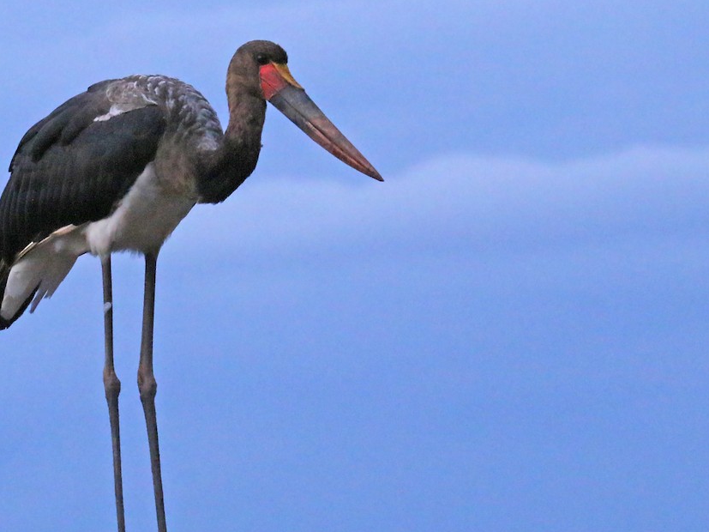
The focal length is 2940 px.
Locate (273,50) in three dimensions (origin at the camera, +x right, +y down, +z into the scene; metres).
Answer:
(-0.46, -1.21, 16.50)

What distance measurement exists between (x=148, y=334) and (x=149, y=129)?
172 cm

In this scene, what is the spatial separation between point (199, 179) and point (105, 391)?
174cm

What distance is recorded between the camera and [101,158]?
16523 millimetres

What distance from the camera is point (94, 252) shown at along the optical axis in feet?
55.9

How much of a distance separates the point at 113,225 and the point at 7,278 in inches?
87.4

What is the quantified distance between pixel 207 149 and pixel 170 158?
0.27 m

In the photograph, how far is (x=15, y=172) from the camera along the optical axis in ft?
59.5

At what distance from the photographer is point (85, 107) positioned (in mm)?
17161

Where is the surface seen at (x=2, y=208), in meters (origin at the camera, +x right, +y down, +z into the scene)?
(-2.20, -0.36, 18.30)

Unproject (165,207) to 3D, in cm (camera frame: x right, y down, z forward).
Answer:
(-108, -34, 1686)

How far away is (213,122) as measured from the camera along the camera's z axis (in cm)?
1677

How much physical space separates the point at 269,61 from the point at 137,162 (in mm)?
940

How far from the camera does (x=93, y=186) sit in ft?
54.6

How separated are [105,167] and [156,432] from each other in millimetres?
1833

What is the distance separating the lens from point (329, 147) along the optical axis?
53.7 ft

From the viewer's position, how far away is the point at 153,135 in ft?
53.7

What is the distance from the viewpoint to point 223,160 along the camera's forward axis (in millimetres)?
16193
